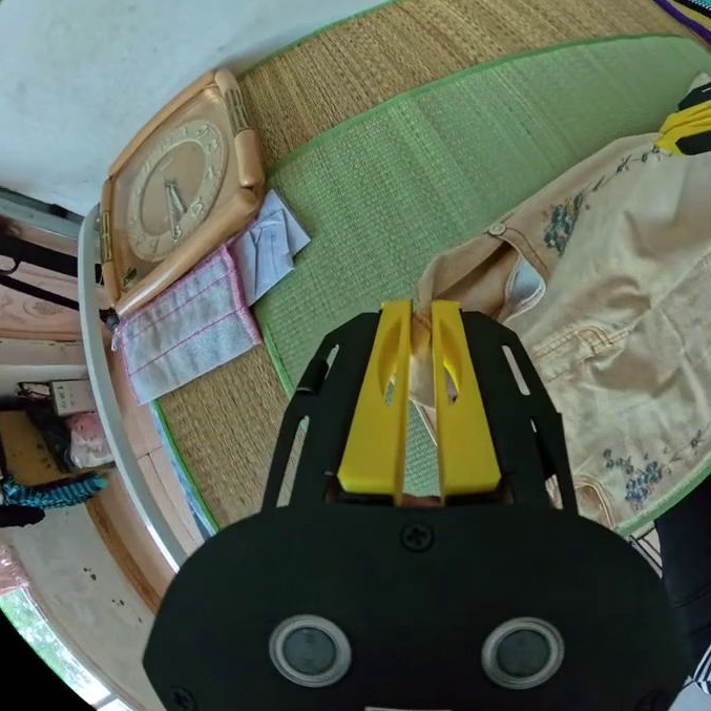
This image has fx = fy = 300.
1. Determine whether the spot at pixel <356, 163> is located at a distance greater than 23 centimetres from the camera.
yes
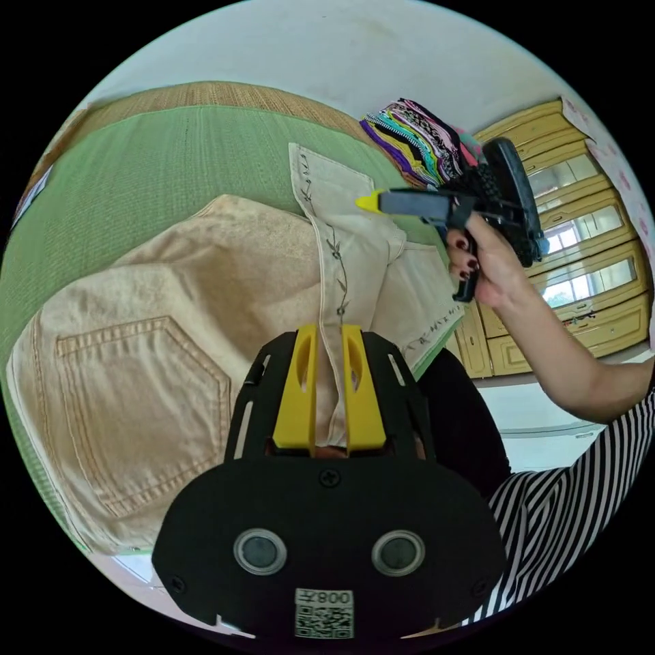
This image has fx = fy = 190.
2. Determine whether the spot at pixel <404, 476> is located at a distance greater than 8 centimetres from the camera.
no
